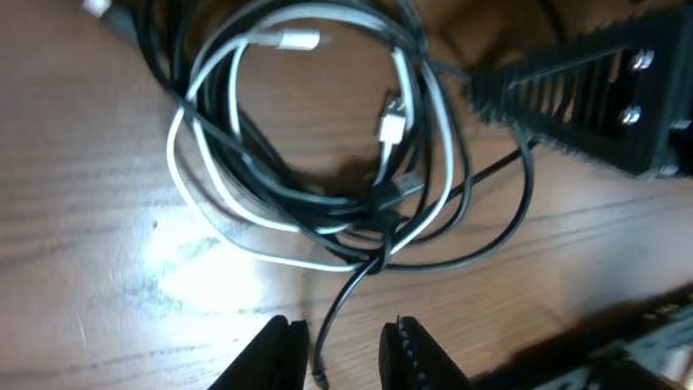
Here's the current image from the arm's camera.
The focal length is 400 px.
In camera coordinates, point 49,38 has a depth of 15.7 centimetres.
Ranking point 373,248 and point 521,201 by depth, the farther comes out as point 521,201.
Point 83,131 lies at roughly 17.2 centimetres from the camera.
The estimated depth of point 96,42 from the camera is 16.4 centimetres.
